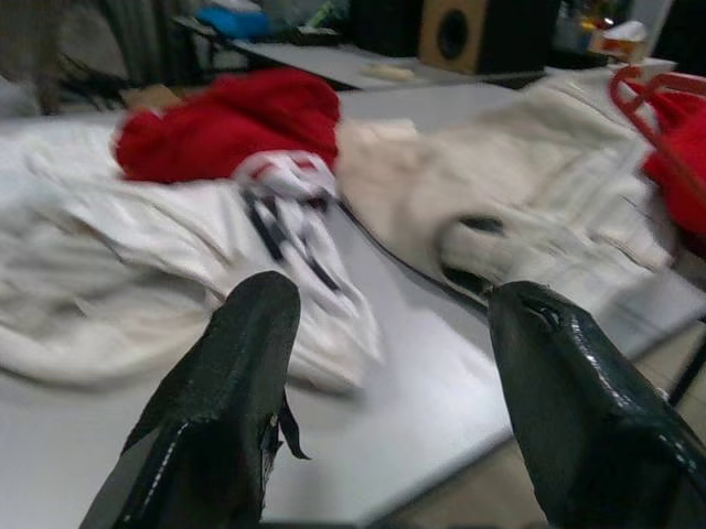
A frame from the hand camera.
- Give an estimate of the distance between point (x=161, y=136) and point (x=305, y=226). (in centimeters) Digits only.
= 16.3
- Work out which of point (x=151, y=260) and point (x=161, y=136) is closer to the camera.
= point (x=151, y=260)
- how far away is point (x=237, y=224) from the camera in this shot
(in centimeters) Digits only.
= 31.1
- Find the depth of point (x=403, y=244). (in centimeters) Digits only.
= 35.7
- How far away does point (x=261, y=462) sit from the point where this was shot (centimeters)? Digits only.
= 7.4
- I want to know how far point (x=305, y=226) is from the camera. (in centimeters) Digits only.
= 32.8
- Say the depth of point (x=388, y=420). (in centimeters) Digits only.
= 23.5
